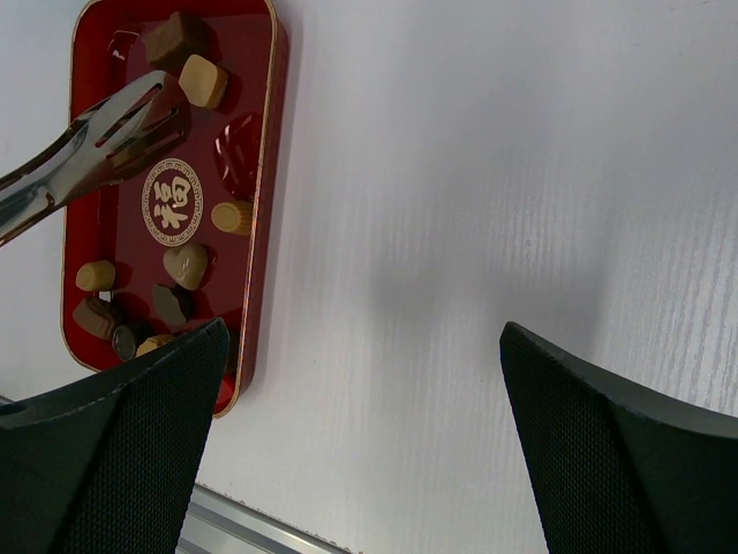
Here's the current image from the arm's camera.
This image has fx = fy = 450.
Swiping the cream heart away from the gripper: right or left, from the camera's view?
left
Is more or less of the cream heart found on the photo's right half than on its left half?
less
